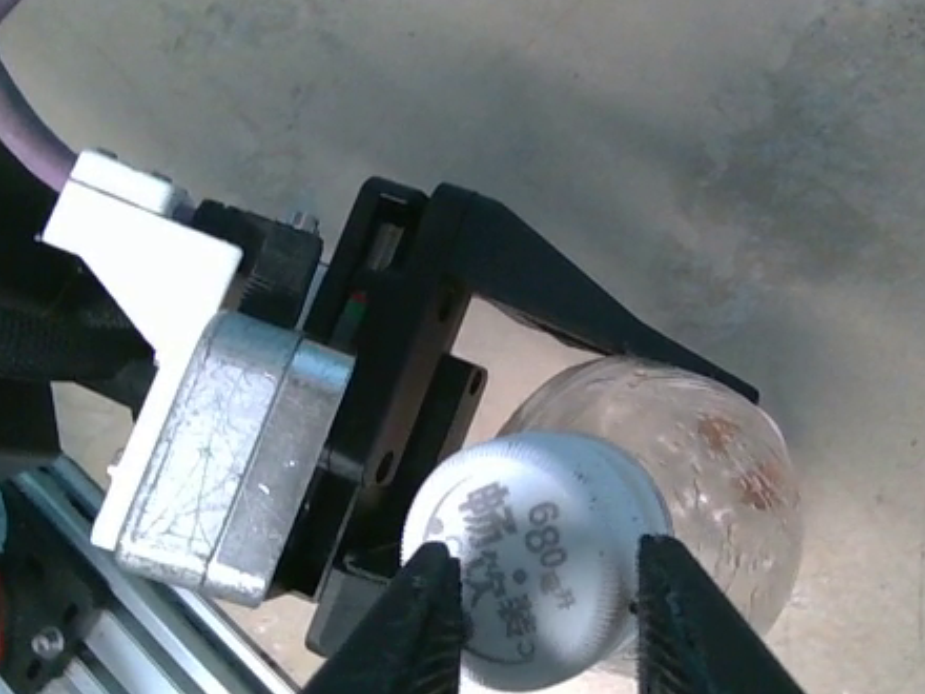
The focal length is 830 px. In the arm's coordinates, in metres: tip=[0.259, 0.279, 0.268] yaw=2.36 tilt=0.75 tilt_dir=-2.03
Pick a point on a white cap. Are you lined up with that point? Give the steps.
White cap: pixel (535, 585)
Where the gripper would land if lowered straight down: (558, 580)
Gap right in the image ≈ -0.003 m
Gap up in the image ≈ -0.001 m
Image right, in the arm's axes = (cos(yaw), sin(yaw)) = (cos(2.36), sin(2.36)) = (-0.710, 0.704)
Image up, in the arm's axes = (-sin(yaw), cos(yaw)) = (-0.704, -0.710)
Move = gap right × image right + gap up × image up = -0.003 × (-0.710, 0.704) + (-0.001) × (-0.704, -0.710) = (0.003, -0.001) m
Target = tip + move = (0.259, 0.279) + (0.003, -0.001) = (0.262, 0.278) m
Length of the move = √(0.003² + (-0.001)²) = 0.003 m
Lined up (within 0.02 m)? 0.003 < 0.02, so yes
